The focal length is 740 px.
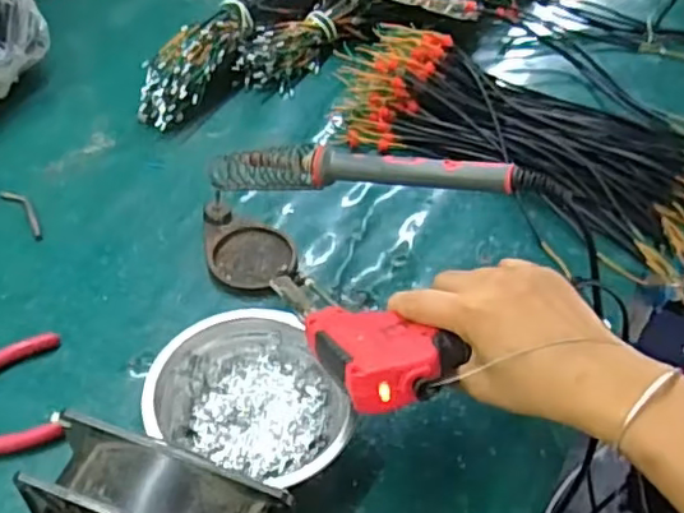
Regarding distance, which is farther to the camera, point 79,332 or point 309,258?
point 309,258

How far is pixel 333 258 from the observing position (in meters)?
0.586

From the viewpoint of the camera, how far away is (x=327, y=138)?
2.218 feet

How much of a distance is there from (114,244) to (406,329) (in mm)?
271

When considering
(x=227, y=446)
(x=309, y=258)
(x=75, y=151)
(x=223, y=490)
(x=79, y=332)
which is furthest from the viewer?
(x=75, y=151)

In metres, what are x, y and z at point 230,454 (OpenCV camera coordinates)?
(-0.069, 0.122, 0.454)

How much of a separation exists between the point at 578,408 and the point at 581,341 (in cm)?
3.6

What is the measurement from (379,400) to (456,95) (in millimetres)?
357

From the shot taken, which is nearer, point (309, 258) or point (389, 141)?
point (309, 258)

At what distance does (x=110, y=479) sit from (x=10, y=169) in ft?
1.321

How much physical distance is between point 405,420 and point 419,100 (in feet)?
1.021

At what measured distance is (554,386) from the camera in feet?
1.249

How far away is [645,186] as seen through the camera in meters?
0.625

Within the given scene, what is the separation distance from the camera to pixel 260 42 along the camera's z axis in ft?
2.386

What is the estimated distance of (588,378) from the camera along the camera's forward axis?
14.68 inches

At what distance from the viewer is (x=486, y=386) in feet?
1.320

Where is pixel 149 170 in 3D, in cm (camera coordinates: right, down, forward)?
(-16.7, -7.5, 64.1)

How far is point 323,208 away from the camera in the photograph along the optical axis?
0.620 meters

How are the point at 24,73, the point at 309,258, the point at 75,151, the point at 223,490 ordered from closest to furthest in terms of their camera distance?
1. the point at 223,490
2. the point at 309,258
3. the point at 75,151
4. the point at 24,73

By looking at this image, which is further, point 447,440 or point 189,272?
point 189,272

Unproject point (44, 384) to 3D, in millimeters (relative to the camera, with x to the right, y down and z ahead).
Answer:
(-200, 86, 491)

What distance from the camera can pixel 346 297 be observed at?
0.558 m

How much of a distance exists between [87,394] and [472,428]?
0.254 metres
